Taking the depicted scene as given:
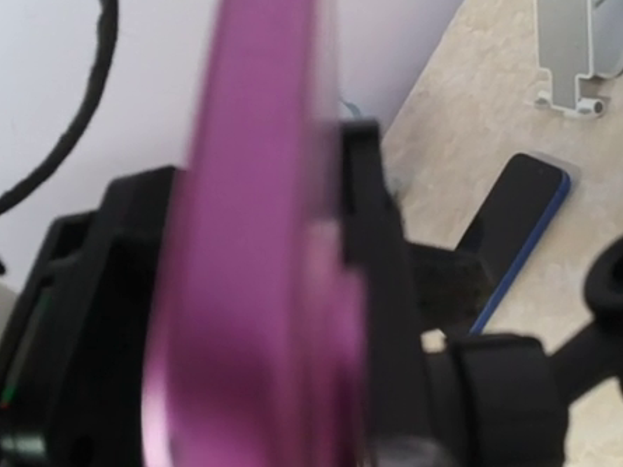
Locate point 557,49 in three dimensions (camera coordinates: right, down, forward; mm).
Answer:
(183, -137, 503)

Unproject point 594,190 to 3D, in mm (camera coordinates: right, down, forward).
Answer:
(192, -29, 463)

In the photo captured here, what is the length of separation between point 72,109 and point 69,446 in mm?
612

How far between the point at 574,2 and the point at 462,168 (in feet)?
0.586

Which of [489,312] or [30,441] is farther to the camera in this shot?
[489,312]

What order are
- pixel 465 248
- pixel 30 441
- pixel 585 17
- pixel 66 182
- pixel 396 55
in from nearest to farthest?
pixel 30 441 < pixel 585 17 < pixel 465 248 < pixel 66 182 < pixel 396 55

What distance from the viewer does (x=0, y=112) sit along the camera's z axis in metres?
0.652

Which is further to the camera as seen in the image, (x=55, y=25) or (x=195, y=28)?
(x=195, y=28)

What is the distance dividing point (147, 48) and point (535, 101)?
37.5 centimetres

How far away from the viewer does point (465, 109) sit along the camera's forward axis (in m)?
0.642

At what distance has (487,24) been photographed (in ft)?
2.217

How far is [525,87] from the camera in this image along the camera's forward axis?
0.580m

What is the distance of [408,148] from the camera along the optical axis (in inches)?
27.41

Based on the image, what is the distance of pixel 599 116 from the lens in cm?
48.8

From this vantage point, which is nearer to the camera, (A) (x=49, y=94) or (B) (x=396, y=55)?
(A) (x=49, y=94)

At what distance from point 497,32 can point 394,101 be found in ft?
0.573

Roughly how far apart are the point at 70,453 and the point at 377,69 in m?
0.711

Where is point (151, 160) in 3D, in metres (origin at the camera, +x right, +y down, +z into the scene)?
(-0.162, -0.074, 0.718)

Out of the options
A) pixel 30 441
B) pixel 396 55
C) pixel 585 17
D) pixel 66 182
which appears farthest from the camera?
pixel 396 55

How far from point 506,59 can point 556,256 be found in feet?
0.767

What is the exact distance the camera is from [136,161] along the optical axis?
28.05 inches

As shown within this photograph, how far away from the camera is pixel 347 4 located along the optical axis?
29.50 inches

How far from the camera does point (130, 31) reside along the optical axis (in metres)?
0.676
